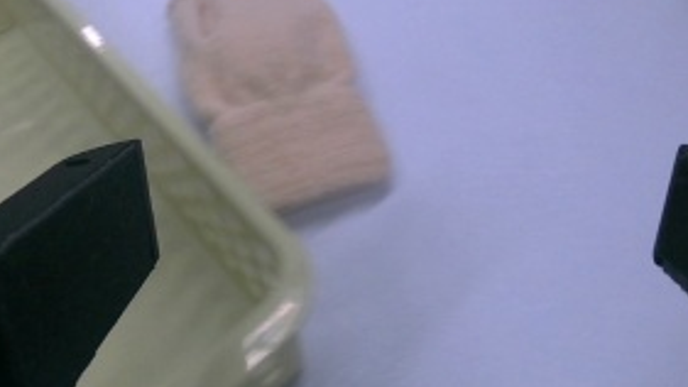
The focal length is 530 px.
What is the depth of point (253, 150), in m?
0.230
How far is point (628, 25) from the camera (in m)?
0.310
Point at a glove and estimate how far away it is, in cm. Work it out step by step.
Position in the image: (265, 60)
Edge pixels: (194, 104), (345, 46)
Size in the image = √((345 - 194)² + (104 - 46)²) = 162 px
Physical size ≈ 8.0 cm
Depth = focal length · physical size / size in the image = 530 · 8.0 / 162 = 26.2 cm
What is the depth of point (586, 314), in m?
0.211
